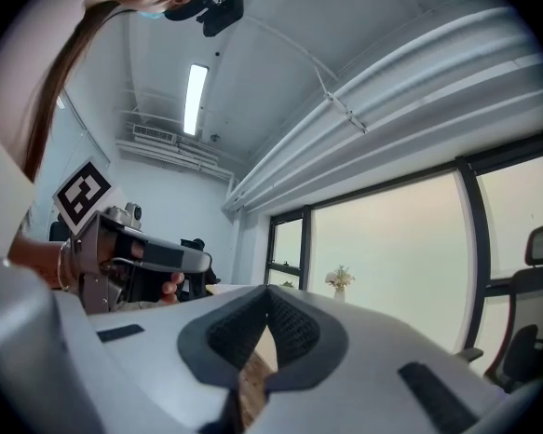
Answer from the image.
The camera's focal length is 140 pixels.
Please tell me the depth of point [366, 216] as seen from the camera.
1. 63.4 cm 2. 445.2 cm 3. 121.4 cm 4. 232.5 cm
3
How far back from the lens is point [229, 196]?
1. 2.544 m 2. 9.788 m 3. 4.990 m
1
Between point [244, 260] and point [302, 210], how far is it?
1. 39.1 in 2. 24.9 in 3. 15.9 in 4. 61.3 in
4
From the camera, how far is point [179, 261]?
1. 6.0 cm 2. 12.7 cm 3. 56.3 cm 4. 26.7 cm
2
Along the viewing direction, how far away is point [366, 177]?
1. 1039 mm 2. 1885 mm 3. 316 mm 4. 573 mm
1
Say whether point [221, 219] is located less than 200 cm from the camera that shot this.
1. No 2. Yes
1
